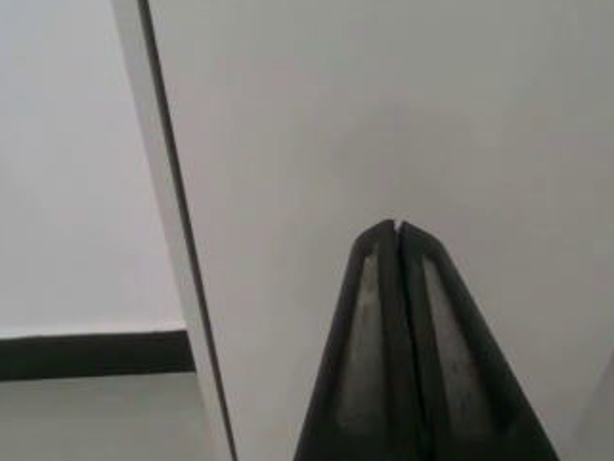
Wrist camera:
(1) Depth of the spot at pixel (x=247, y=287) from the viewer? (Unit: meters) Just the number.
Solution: 0.341
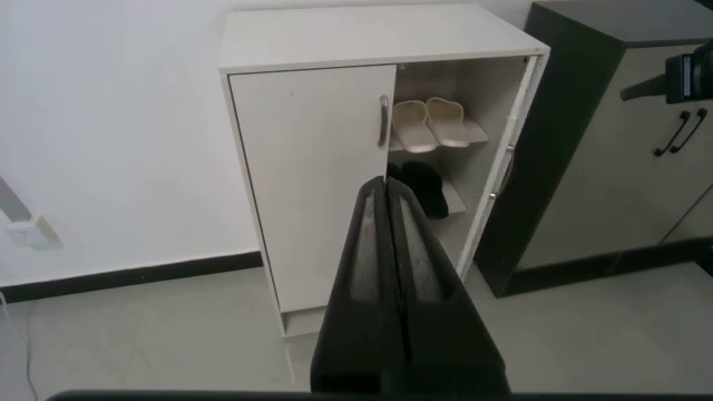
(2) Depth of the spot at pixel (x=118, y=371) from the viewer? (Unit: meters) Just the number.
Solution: 1.082
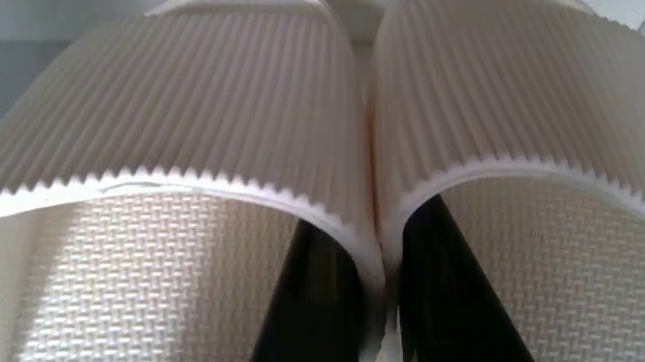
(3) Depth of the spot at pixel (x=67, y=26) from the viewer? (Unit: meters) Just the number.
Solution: 0.237
